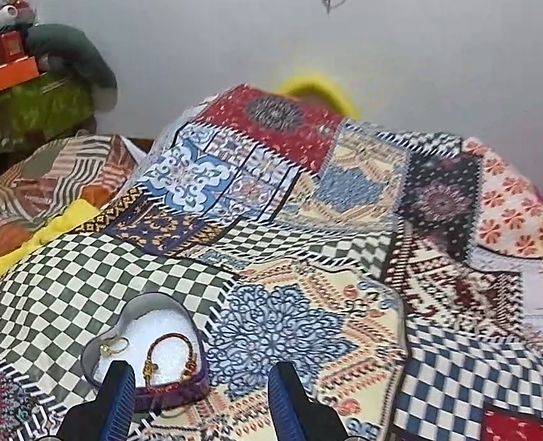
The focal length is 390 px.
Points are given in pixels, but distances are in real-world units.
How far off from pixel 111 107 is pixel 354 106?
110.8 centimetres

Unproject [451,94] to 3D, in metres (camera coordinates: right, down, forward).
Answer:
(0.653, -0.459, 1.233)

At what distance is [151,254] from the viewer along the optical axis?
1.320 feet

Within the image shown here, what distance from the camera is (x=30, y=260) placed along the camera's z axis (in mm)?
376

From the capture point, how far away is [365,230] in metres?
0.490

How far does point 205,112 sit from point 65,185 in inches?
19.30

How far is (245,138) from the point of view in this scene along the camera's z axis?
2.148ft

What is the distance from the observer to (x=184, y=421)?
9.54 inches

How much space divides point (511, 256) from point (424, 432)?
1.340 ft

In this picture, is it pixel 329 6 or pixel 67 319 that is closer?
pixel 67 319

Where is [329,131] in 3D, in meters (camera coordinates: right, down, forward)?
(0.114, -0.169, 0.729)

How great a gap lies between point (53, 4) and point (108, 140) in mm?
1057

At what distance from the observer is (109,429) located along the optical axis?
75 mm

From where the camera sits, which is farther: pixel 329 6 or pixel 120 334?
pixel 329 6

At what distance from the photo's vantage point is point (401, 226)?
51.4cm

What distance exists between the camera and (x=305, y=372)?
0.891ft

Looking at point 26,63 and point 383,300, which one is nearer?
point 383,300

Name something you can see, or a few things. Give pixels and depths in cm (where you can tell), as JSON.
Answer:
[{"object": "ring", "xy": [115, 348]}, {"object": "box", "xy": [174, 394], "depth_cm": 25.7}, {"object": "bracelet", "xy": [168, 353]}]
